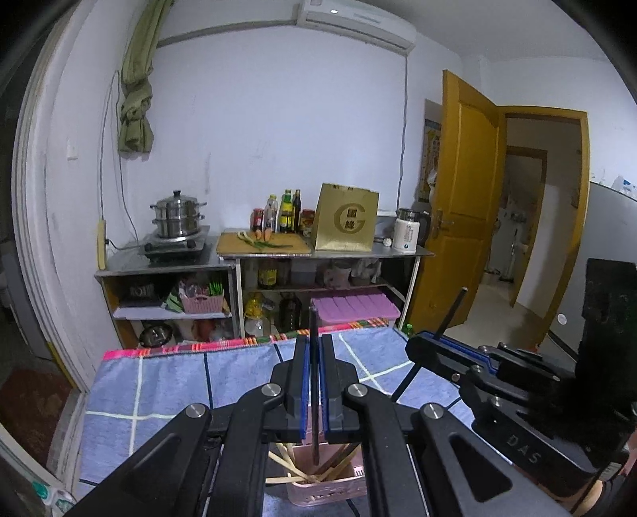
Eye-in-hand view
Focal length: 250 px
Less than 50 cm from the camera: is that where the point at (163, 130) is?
nope
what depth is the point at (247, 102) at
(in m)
1.137 m
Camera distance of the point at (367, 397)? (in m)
0.075 m
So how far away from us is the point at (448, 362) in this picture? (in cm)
11.9 cm
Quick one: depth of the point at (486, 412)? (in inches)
3.1 in
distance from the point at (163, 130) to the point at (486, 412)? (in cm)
167.0 cm
